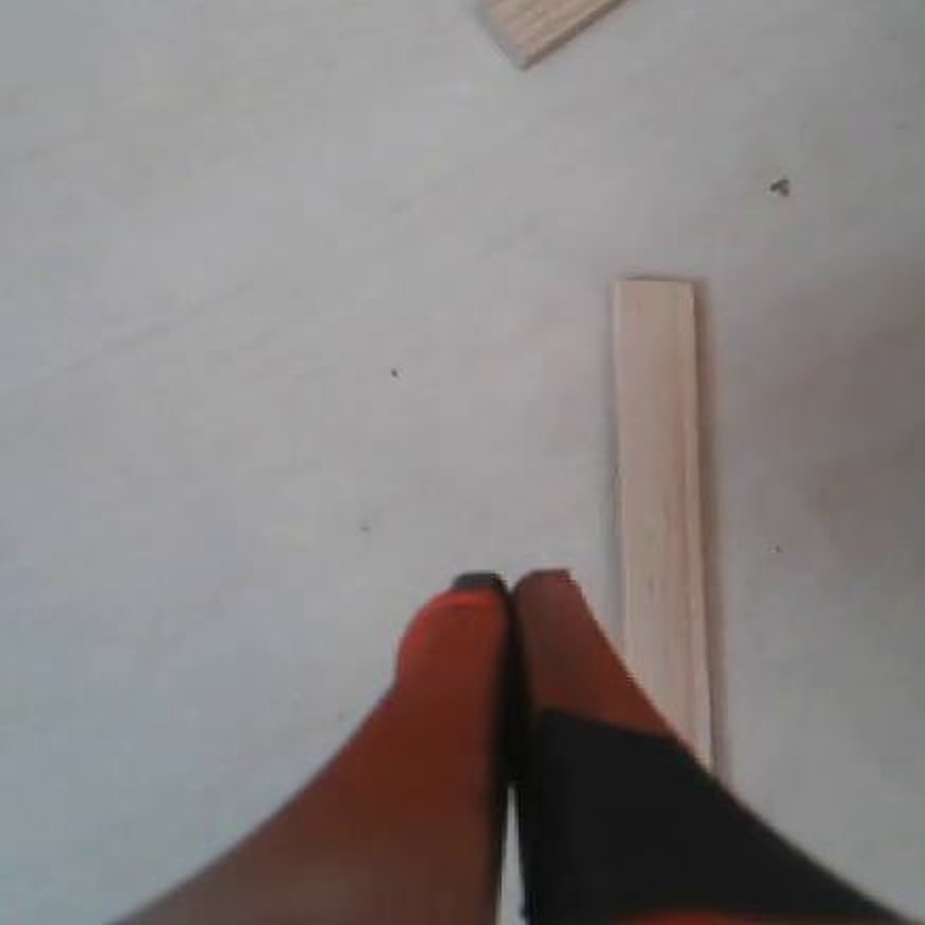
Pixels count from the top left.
To bring the fingertips to the plain wooden stick at pixel x=650, y=312, the gripper must move 30 mm to the right, 4 mm up and 117 mm forward.
